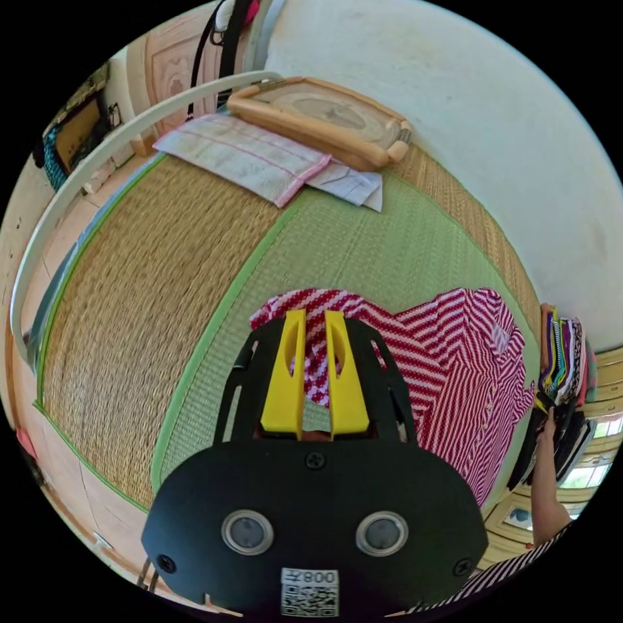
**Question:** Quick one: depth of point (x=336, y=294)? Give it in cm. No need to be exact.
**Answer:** About 19 cm from the camera.

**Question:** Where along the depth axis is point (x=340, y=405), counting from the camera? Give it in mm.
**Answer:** It's 67 mm away.

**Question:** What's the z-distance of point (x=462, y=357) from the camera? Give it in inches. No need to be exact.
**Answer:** 9 in.

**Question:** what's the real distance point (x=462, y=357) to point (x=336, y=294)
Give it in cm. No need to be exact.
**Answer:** I get 24 cm.

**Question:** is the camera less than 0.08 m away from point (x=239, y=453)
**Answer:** Yes.

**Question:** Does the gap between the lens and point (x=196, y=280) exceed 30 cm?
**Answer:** No.

